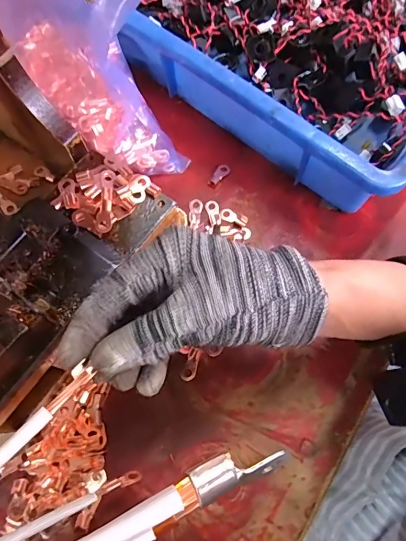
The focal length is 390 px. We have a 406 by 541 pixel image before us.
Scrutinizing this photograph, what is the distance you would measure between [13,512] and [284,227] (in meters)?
0.294

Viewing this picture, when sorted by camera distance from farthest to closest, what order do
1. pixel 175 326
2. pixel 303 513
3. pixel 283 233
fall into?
pixel 283 233 > pixel 303 513 > pixel 175 326

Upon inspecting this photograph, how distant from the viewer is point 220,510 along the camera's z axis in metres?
0.268

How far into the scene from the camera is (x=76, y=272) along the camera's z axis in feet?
0.837

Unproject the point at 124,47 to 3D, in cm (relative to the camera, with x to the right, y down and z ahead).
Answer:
(-7.4, -21.2, 37.4)

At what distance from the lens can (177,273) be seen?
7.93 inches

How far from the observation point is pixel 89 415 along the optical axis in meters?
0.285

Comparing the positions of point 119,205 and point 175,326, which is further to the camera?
point 119,205

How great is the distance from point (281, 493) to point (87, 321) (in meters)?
0.186

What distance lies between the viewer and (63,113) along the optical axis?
0.328 metres

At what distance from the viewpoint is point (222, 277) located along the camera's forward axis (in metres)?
0.190

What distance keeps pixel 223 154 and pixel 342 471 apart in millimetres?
297

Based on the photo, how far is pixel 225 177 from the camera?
0.357 m

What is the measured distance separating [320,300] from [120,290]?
3.91 inches

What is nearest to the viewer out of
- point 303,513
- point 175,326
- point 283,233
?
point 175,326

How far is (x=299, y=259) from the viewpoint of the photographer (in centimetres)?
19.9

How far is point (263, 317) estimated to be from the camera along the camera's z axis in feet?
0.624

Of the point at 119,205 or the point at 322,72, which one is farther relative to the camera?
the point at 322,72

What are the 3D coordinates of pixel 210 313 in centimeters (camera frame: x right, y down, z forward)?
(0.4, 2.0, 18.6)

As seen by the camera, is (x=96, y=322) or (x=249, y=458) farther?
(x=249, y=458)

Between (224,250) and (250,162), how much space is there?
0.626 ft

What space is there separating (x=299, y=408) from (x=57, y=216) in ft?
0.722

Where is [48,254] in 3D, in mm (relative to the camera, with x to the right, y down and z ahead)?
(-101, -11, 258)
